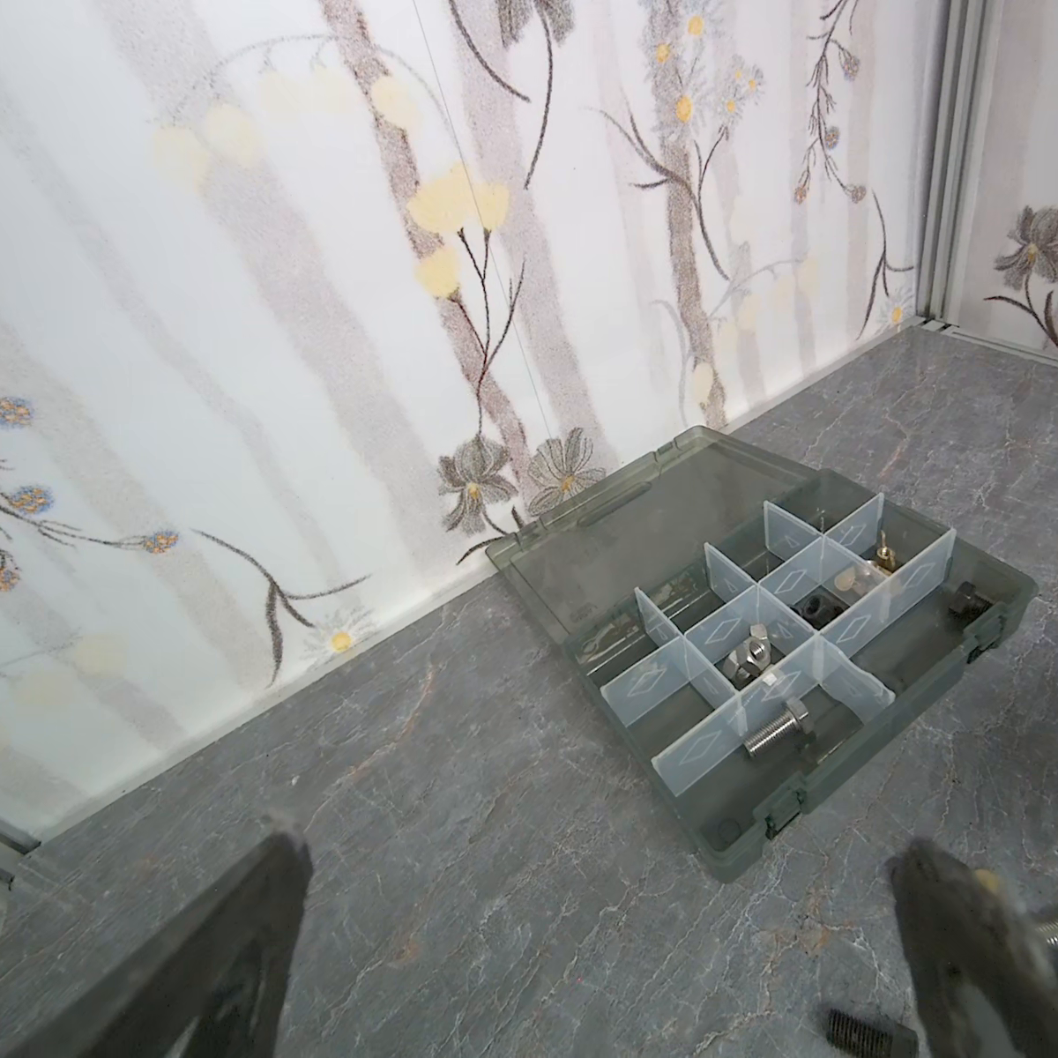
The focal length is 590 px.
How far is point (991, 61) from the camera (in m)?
0.655
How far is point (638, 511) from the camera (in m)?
0.631
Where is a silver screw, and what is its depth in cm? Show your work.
Location: (794, 718)
Edges: (745, 740), (808, 711)
Span in pixels = √((808 − 745)² + (740 − 711)²) = 69 px
Real span ≈ 4.7 cm
Distance = focal length × real span ÷ span in pixels = 590 × 4.7 ÷ 69 = 40.2 cm
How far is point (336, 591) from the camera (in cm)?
58.1
